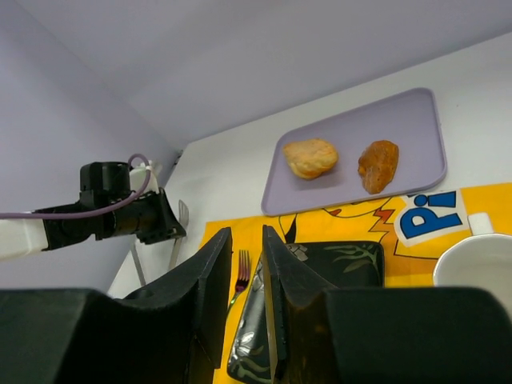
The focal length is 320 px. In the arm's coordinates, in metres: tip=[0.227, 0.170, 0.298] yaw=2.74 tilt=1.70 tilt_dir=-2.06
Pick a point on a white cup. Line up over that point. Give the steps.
White cup: pixel (478, 262)
Where the gripper would land: below the image
Offset right in the image ≈ 0.098 m
Offset up in the image ≈ 0.057 m
Image right, in the arm's axes = (cos(yaw), sin(yaw)) = (cos(2.74), sin(2.74)) = (-0.920, 0.391)
Image up, in the arm's axes = (-sin(yaw), cos(yaw)) = (-0.391, -0.920)
Move = offset right · image right + offset up · image up = 0.098 · (-0.920, 0.391) + 0.057 · (-0.391, -0.920) = (-0.112, -0.014) m
Target = tip + move = (0.227, 0.170) + (-0.112, -0.014) = (0.115, 0.156) m
Length of the move = √((-0.112)² + (-0.014)²) = 0.113 m
Lined up before the move (within 0.02 m)? 0.113 ≥ 0.02, so no
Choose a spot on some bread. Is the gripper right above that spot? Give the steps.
Bread: pixel (310, 158)
Where the gripper would land: below the image
Offset right in the image ≈ -0.029 m
Offset up in the image ≈ 0.329 m
Image right, in the arm's axes = (cos(yaw), sin(yaw)) = (cos(2.74), sin(2.74)) = (-0.920, 0.391)
Image up, in the arm's axes = (-sin(yaw), cos(yaw)) = (-0.391, -0.920)
Move = offset right · image right + offset up · image up = -0.029 · (-0.920, 0.391) + 0.329 · (-0.391, -0.920) = (-0.102, -0.314) m
Target = tip + move = (0.227, 0.170) + (-0.102, -0.314) = (0.125, -0.144) m
Length of the move = √((-0.102)² + (-0.314)²) = 0.330 m
Lined up (within 0.02 m)? 0.330 ≥ 0.02, so no
